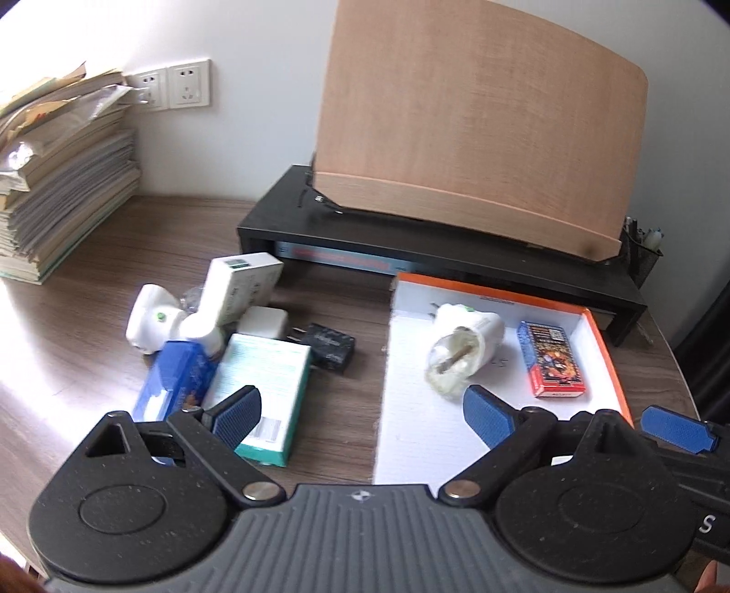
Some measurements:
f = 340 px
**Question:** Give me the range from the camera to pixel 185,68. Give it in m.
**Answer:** About 0.377m.

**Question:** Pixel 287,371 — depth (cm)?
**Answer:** About 26.1cm.

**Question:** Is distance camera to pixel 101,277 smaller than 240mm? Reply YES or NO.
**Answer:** NO.

